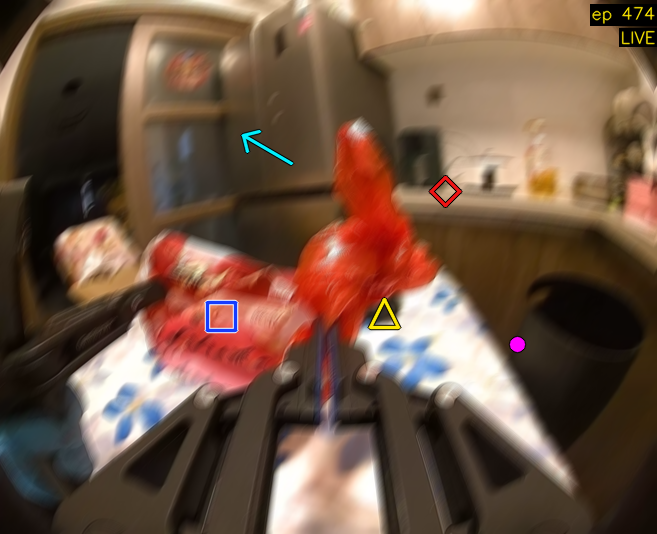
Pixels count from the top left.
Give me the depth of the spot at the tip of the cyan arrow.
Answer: It's roughly 1.111 m from the lens.
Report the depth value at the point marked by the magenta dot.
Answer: The point marked by the magenta dot sits about 0.258 m away.
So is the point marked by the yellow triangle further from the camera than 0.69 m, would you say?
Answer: no
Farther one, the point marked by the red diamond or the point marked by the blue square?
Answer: The point marked by the red diamond, it's more distant.
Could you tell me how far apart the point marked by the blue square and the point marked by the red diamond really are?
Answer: About 1.054 m, straight-line.
